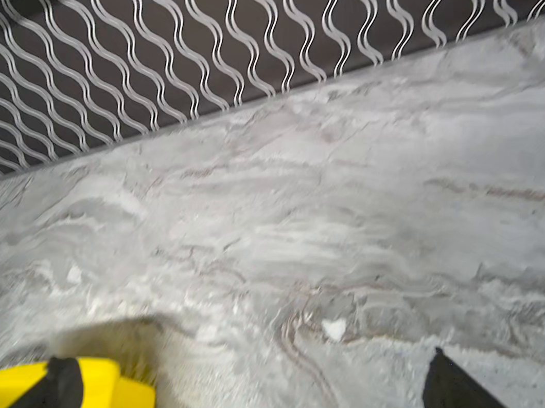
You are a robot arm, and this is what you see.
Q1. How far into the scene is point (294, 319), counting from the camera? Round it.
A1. 33 cm

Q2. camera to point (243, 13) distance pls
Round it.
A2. 44 cm

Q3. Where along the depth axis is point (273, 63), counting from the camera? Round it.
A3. 50 cm

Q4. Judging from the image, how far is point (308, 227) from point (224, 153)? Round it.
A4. 18 cm

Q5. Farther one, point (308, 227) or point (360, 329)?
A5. point (308, 227)

